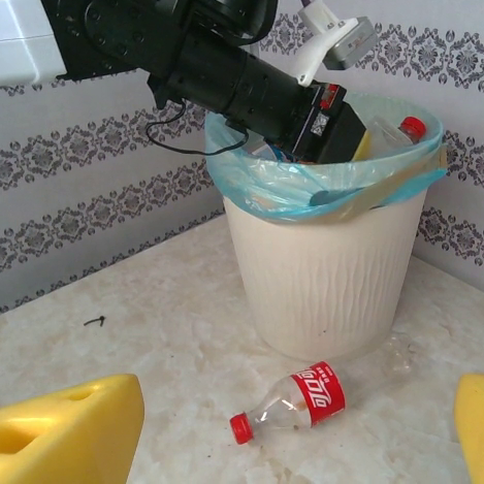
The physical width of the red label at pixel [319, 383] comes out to 4.4 cm.
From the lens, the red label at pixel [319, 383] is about 45.9 cm away.
